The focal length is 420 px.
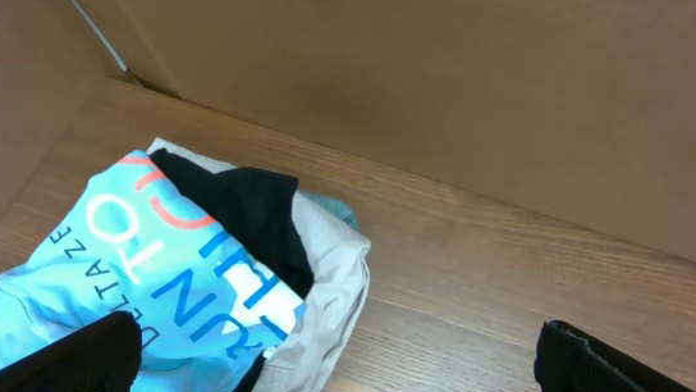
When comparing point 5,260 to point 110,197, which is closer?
point 110,197

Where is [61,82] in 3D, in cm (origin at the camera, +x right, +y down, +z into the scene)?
(-33.8, -13.4, 48.0)

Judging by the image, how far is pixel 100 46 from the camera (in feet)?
1.695

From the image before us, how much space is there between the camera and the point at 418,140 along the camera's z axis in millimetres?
443

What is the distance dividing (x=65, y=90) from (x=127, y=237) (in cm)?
31.1

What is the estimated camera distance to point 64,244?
28.6 centimetres

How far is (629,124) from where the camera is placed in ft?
1.056

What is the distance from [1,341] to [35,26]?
0.321 meters

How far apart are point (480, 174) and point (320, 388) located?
0.284 meters

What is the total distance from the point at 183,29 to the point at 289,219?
209mm

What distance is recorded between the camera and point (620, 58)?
10.52 inches

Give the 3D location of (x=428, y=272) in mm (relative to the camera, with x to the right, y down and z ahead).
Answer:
(92, 88, 483)

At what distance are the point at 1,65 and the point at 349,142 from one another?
365 mm

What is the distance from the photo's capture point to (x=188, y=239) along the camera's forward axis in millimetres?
312

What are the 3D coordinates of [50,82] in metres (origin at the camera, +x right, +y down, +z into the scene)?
(-0.340, -0.130, 0.463)

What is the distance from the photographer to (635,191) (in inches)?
16.03

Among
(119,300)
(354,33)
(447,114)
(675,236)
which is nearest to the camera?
(119,300)

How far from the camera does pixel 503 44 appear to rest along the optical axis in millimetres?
285

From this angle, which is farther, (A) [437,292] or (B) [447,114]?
(A) [437,292]

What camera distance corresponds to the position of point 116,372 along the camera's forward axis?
8.7 cm

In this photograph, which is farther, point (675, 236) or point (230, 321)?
point (675, 236)

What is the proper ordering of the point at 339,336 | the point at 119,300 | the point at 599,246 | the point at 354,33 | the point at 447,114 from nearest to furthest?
the point at 119,300
the point at 354,33
the point at 447,114
the point at 339,336
the point at 599,246

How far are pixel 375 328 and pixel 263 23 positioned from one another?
323mm
